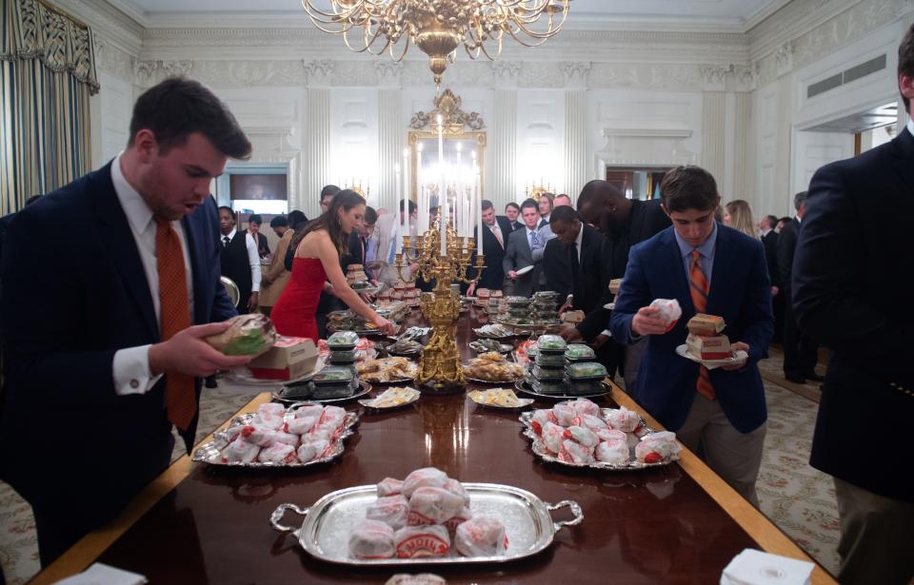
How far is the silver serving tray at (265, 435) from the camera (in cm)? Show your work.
Edge pixels: (201, 444), (345, 448)
Physical size ≈ 34.3 cm
Apparent size = sqrt((345 - 201)^2 + (448 - 444)^2) = 144 px
Focal length ≈ 610 px
Distance from the camera = focal length * physical size / apparent size = 610 * 34.3 / 144 = 145.3 cm
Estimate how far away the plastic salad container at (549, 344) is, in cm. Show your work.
Edge pixels: (536, 343), (567, 344)
Physical size ≈ 10.5 cm
Apparent size = sqrt((567 - 536)^2 + (344 - 343)^2) = 31 px
Distance from the camera = focal length * physical size / apparent size = 610 * 10.5 / 31 = 206.6 cm
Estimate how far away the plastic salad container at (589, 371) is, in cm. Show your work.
Edge pixels: (566, 370), (606, 370)
Physical size ≈ 13.2 cm
Apparent size = 606 - 566 = 40 px
Distance from the camera = focal length * physical size / apparent size = 610 * 13.2 / 40 = 201.3 cm
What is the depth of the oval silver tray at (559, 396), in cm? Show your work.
Edge pixels: (514, 389), (610, 391)
Physical size ≈ 31.7 cm
Apparent size = sqrt((610 - 514)^2 + (391 - 389)^2) = 96 px
Distance from the camera = focal length * physical size / apparent size = 610 * 31.7 / 96 = 201.4 cm
